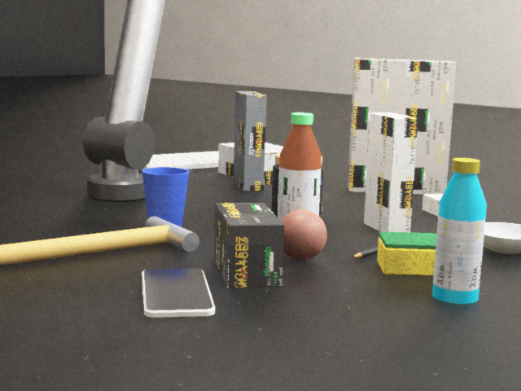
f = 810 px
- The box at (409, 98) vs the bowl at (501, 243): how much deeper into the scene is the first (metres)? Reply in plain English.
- Around 0.41 meters deeper.
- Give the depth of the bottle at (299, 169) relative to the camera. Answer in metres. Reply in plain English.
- About 1.11 meters from the camera.
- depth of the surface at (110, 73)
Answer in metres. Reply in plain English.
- It's roughly 5.30 meters from the lens.
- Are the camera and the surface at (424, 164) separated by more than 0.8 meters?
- Yes
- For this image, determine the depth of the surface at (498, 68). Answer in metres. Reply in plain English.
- Depth: 3.70 meters.
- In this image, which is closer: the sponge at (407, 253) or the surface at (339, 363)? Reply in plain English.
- The nearer one is the surface at (339, 363).
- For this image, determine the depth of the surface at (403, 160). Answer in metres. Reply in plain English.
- I'd estimate 1.21 meters.
